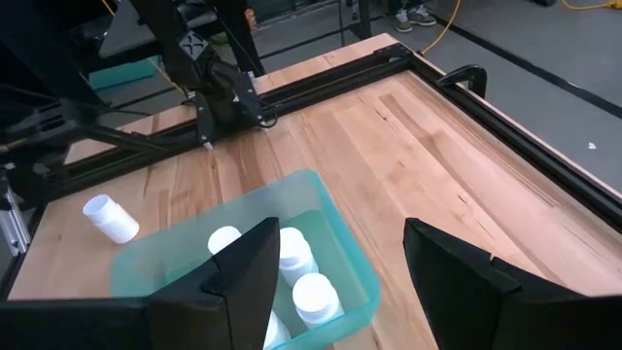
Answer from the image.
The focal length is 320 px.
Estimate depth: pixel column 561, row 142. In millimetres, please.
Depth: 1486 mm.
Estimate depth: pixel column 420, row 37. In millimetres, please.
Depth: 2445 mm.
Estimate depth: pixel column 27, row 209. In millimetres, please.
Depth: 544 mm.
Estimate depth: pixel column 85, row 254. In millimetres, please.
Depth: 456 mm.
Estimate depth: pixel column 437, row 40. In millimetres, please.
Depth: 2362 mm.
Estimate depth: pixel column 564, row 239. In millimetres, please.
Depth: 326 mm.
